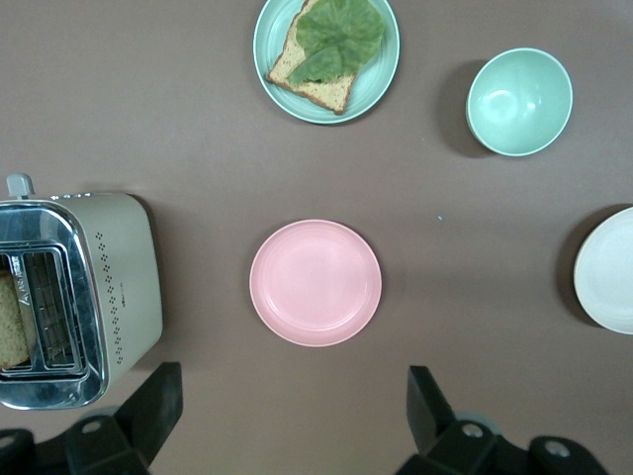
If this photo were printed on thin paper and viewed from the printed side, on which side would the toaster be: left or right?
=> left
Of two statements, 'the toaster is left of the centre' and 'the toaster is right of the centre', which is false, the second or the first?
=> the second
